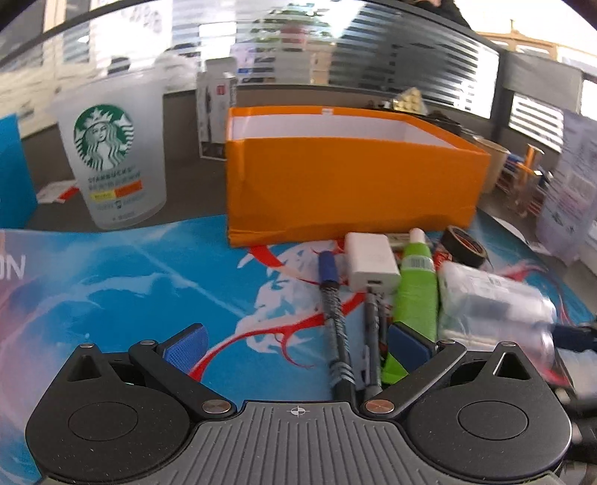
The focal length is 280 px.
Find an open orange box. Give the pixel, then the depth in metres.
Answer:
(351, 179), 0.232 metres

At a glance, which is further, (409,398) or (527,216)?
(527,216)

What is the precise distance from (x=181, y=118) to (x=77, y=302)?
1.252 ft

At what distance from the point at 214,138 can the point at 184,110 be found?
0.088 meters

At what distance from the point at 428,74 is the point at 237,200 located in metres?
0.539

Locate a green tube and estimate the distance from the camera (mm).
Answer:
[416,295], 193 mm

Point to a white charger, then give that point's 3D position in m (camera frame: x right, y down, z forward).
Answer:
(371, 261), at (0.057, 0.003, 0.217)

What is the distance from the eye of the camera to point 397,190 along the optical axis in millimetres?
248

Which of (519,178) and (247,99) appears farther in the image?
(247,99)

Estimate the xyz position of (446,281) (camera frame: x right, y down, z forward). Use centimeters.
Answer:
(11.6, 1.9, 19.8)

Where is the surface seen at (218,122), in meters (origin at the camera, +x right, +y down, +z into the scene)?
(-0.134, -0.223, 0.406)

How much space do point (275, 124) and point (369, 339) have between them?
319 millimetres

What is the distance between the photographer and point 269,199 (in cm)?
23.0

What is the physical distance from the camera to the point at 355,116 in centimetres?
38.1

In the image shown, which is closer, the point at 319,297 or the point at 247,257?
the point at 319,297

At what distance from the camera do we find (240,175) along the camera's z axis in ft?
0.696

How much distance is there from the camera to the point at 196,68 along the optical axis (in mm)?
386

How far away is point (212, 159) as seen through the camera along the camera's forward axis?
45.6cm

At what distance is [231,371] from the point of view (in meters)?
0.160

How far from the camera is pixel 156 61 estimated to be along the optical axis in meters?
0.356
